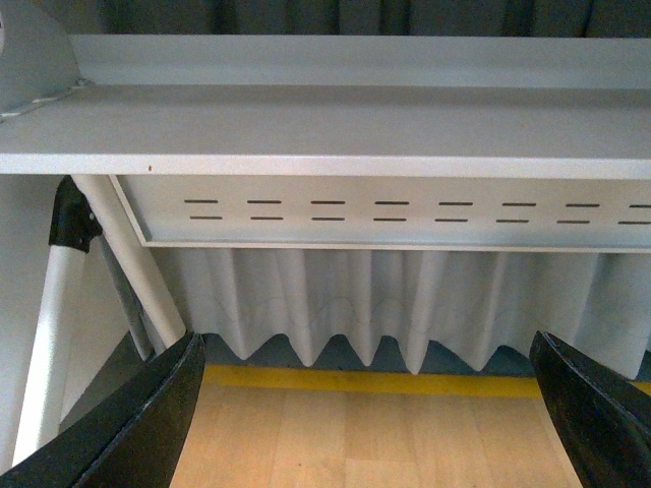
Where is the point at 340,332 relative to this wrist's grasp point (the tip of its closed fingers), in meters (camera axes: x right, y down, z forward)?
(0.020, 0.138, 0.680)

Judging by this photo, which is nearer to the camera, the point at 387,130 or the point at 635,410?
the point at 635,410

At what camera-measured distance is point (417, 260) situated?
624 mm

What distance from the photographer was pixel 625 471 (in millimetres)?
71

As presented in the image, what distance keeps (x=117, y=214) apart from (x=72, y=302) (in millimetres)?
121

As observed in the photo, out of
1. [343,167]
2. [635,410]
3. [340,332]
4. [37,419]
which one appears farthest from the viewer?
[340,332]

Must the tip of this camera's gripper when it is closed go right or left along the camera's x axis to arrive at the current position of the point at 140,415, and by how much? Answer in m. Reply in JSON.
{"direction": "left", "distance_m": 0.042}

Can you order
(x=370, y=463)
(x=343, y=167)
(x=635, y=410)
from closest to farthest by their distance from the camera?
(x=635, y=410) → (x=343, y=167) → (x=370, y=463)

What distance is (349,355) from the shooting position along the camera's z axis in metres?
0.836

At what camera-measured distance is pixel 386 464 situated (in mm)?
652

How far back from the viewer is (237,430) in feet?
2.299

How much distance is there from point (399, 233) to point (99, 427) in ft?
1.750

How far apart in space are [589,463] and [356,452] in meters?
0.659

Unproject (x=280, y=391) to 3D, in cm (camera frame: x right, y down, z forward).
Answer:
(-8.5, 26.9, 76.6)

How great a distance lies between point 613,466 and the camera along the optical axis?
0.241 feet

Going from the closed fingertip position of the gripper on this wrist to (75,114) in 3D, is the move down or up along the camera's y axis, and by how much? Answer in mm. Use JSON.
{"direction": "up", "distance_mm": 167}

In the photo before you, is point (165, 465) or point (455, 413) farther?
point (455, 413)

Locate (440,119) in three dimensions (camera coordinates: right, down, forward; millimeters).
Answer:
(124, -140, 433)

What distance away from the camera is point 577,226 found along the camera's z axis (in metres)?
0.560

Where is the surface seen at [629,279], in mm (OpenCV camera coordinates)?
(485, 47, 641)

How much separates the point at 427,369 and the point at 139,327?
553 mm

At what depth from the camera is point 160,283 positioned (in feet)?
2.057

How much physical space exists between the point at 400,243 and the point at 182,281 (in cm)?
39.6

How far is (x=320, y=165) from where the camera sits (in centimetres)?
34.7

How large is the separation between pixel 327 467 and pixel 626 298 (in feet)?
1.828

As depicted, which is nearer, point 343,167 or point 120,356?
point 343,167

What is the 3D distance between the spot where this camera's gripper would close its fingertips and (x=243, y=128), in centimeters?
34.4
